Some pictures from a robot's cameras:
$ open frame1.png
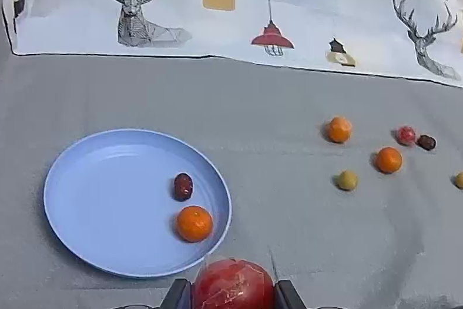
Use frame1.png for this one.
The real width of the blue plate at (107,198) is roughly 19.7 cm.
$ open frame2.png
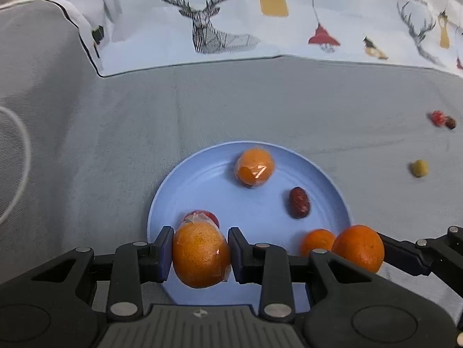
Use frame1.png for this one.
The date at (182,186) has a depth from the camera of 47.4 cm.
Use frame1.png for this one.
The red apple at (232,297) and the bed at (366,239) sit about 40.6 cm from each other.
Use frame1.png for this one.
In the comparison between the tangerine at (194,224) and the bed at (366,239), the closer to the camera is the tangerine.
